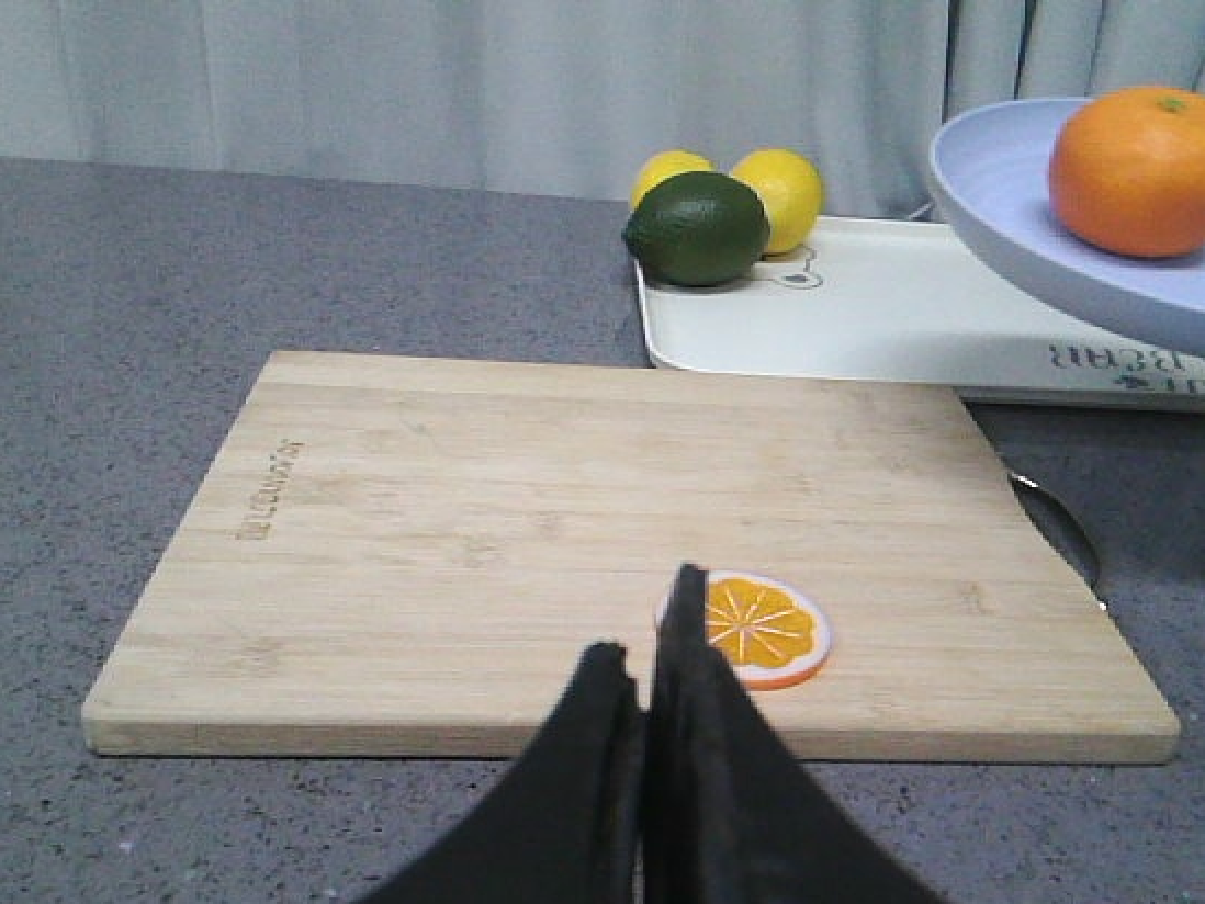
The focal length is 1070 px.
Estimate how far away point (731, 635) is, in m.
0.35
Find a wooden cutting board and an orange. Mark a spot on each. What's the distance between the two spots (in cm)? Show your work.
Wooden cutting board: pixel (411, 536), depth ≈ 38.8 cm
Orange: pixel (1153, 163), depth ≈ 41.0 cm
Difference in the image plane ≈ 30.9 cm
Depth difference = 41.0 - 38.8 = 2.2 cm
Total distance = √(difference in the image plane² + depth difference²) = √(30.9² + 2.2²) = 31.0 cm
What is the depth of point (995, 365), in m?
0.60
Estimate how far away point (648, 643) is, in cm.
35.0
